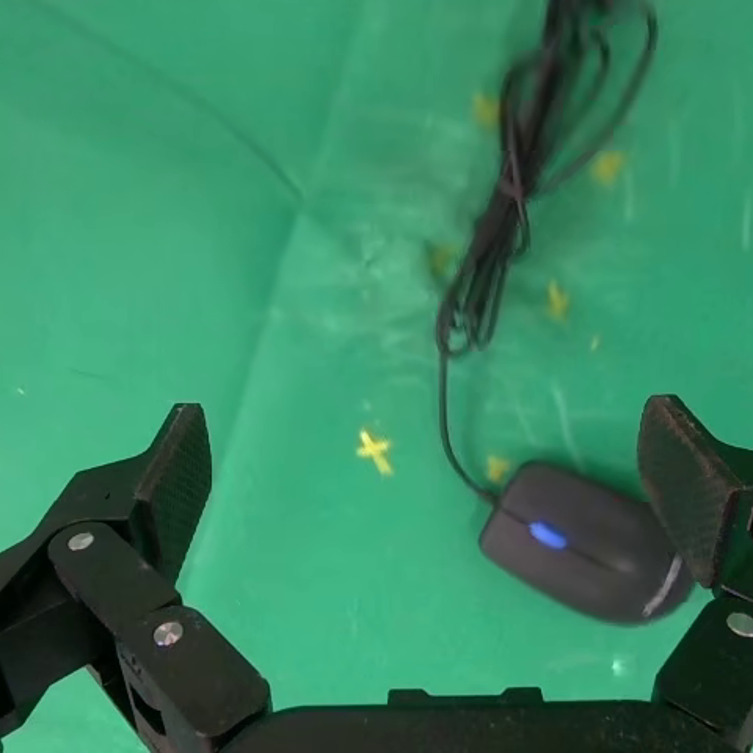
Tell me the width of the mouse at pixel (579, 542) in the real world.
Something like 55mm.

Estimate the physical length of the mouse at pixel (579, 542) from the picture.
I'd guess 91mm.

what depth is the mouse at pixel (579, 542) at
About 287mm.

